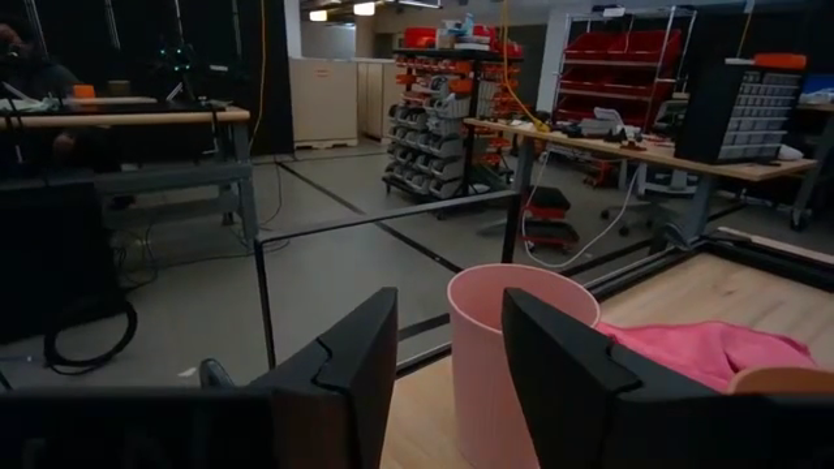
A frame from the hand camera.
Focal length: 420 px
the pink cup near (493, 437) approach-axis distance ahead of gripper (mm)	89
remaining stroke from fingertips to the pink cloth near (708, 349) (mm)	270
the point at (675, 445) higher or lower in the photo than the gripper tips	lower
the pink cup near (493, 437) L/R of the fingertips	right
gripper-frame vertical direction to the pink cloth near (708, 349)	down
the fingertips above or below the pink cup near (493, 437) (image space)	above
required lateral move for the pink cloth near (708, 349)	right
